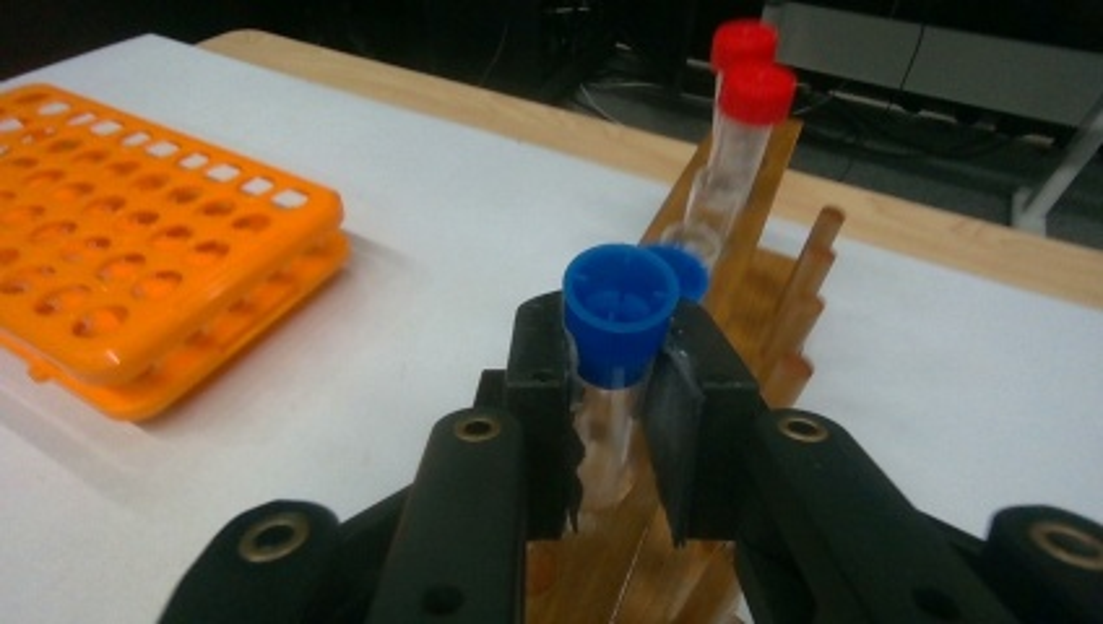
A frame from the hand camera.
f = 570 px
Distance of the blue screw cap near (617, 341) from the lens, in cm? In camera coordinates, the blue screw cap near (617, 341) has a depth of 7.1 cm.
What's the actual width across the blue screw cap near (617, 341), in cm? Width-wise, the blue screw cap near (617, 341) comes in at 1.3 cm.
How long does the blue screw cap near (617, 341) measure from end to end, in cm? The maximum extent of the blue screw cap near (617, 341) is roughly 1.9 cm.
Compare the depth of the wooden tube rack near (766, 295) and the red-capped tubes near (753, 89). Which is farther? Of the wooden tube rack near (766, 295) and the red-capped tubes near (753, 89), the more distant from the viewpoint is the wooden tube rack.
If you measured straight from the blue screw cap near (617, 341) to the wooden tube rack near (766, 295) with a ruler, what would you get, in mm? The estimated distance from the wooden tube rack near (766, 295) to the blue screw cap near (617, 341) is 219 mm.
